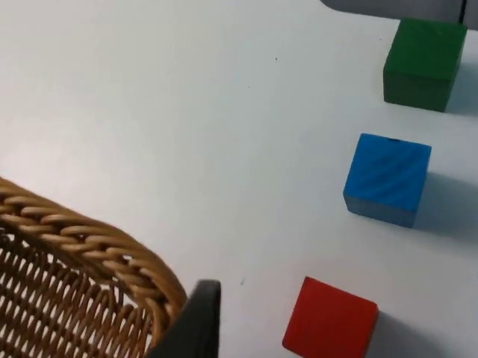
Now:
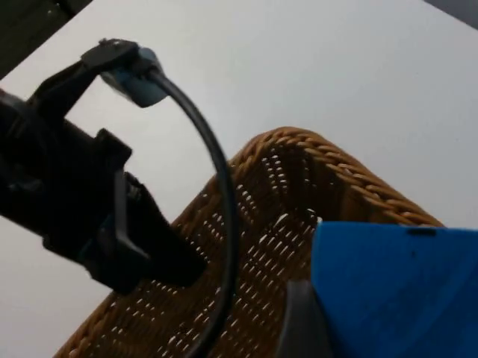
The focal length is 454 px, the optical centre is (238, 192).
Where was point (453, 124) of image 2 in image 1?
[240, 75]
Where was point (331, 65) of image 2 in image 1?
[114, 68]
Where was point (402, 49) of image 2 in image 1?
[175, 24]
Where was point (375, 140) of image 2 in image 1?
[173, 122]
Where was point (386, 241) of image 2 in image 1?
moved
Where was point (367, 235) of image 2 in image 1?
moved
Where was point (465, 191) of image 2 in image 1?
[268, 134]
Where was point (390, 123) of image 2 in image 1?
[182, 100]
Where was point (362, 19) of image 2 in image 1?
[131, 12]
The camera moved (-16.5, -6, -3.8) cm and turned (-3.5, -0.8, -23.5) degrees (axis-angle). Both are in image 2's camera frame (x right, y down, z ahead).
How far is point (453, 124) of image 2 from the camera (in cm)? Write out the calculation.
Same point in image 1: (240, 75)
Lens distortion: small
Without the rotation = (240, 75) rotated by (3.5, 0.8, 23.5) degrees = (299, 58)
Shift in x = 299 - 453 = -154 px
Pixels from centre = 299 - 238 = 61 px
Depth = (focal length × move right - pixels from centre × move ahead) / shift = (454 × (-16.5) - 61 × (-3.8)) / (-154) = (-7491 - (-231.8)) / (-154) = -7259.2 / (-154) = 47.1 cm
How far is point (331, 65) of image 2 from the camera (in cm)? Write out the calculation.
Same point in image 1: (114, 68)
Lens distortion: small
Without the rotation = (114, 68) rotated by (3.5, 0.8, 23.5) degrees = (184, 0)
Shift in x = 184 - 331 = -147 px
Pixels from centre = 184 - 238 = -54 px
Depth = (focal length × move right - pixels from centre × move ahead) / shift = (454 × (-16.5) - (-54) × (-3.8)) / (-147) = (-7491 - 205.2) / (-147) = -7696.2 / (-147) = 52.4 cm
